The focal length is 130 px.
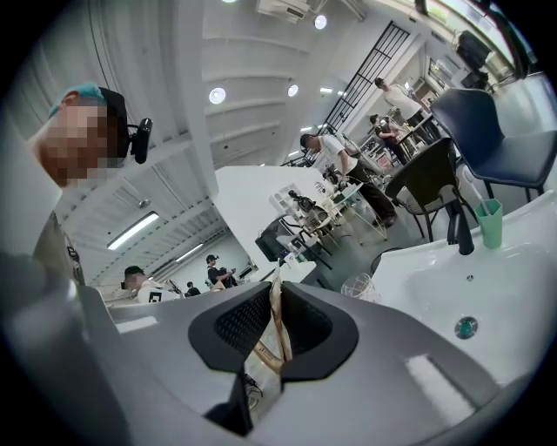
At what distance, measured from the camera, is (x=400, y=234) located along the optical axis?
3.447 ft

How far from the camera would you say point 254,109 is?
431.4 centimetres

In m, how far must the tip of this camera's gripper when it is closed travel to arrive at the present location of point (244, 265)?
4.126

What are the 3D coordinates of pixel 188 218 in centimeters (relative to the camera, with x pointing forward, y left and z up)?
(267.4, 210.4, 3.6)

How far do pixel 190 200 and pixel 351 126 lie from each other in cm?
536.8

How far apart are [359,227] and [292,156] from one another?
6.161m

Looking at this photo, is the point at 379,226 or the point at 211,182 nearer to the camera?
the point at 379,226

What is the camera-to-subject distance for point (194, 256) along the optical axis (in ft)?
12.656

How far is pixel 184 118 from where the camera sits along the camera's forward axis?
3.684ft

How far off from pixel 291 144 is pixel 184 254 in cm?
697.1

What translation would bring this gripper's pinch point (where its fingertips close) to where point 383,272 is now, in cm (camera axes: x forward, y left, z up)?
(24.7, -34.4, -11.9)

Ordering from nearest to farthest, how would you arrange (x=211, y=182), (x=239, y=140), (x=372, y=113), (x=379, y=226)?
(x=379, y=226) → (x=211, y=182) → (x=372, y=113) → (x=239, y=140)

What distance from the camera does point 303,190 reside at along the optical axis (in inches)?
149.94

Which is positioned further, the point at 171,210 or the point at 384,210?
the point at 171,210

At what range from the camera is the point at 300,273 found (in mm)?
946

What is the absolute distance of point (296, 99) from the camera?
4504 millimetres

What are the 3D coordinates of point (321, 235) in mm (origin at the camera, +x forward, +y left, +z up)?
(2677, -857, -330)

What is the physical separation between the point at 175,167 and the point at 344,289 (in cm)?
240.0

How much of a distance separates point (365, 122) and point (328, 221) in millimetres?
4340

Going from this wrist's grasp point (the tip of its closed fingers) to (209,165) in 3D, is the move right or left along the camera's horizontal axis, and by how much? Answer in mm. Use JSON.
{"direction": "left", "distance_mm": 1077}

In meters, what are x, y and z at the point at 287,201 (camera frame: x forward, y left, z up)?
(3.563, -0.196, 0.494)

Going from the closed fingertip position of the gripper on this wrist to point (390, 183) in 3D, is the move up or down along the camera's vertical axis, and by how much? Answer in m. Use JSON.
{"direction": "up", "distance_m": 0.245}

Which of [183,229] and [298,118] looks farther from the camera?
[298,118]

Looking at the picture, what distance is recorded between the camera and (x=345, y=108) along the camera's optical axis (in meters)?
3.655

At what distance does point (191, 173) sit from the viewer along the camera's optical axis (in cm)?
195.8

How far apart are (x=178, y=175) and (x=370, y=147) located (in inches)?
221.41

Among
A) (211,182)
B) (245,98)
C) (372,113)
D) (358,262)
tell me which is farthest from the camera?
(245,98)
